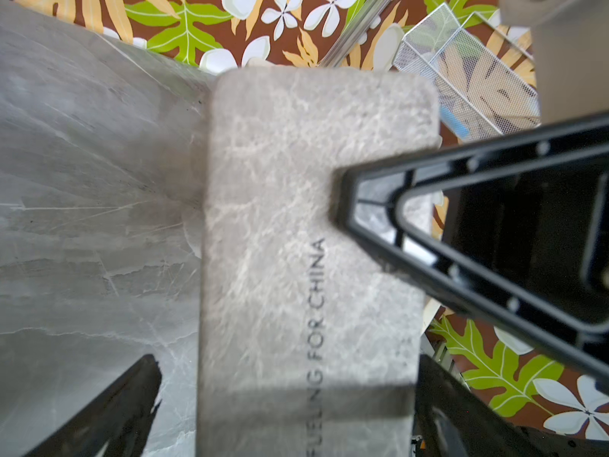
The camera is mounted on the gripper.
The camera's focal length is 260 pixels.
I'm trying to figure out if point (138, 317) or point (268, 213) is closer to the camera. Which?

point (268, 213)

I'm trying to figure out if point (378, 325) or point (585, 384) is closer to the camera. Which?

point (378, 325)

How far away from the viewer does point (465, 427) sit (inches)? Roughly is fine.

3 inches

